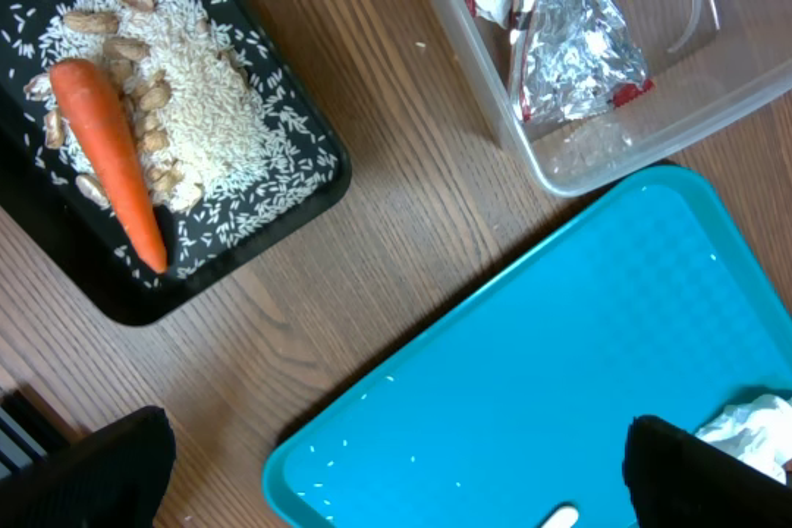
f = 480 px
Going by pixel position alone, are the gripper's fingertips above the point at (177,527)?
Yes.
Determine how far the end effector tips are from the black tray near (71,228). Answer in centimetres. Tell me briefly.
About 30.8 centimetres from the black tray.
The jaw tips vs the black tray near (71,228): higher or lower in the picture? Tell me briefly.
In the picture, the jaw tips appear lower than the black tray near (71,228).
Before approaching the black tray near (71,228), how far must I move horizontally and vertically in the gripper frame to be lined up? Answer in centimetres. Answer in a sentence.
Go 21.5 centimetres left and 4.2 centimetres down.
